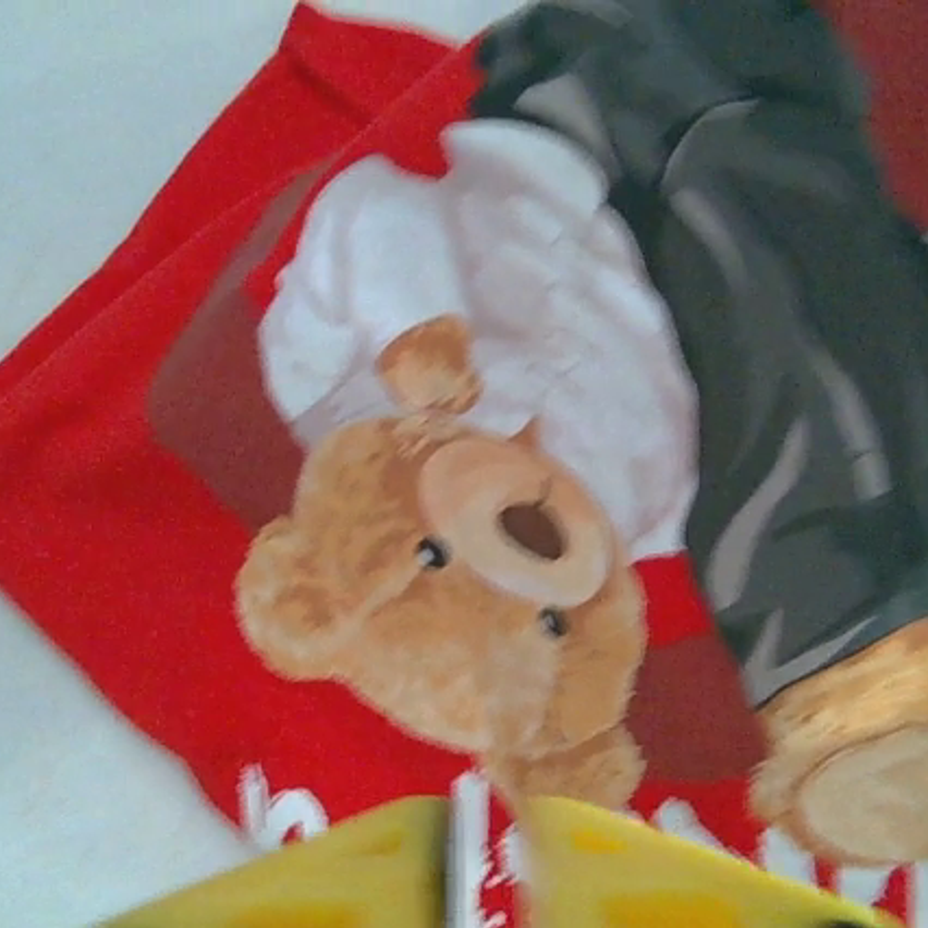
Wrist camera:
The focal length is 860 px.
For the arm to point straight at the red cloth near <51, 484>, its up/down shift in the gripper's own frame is 4 cm down.
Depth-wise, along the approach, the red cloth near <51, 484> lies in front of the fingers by 20 cm.
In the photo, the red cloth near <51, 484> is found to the left of the gripper.
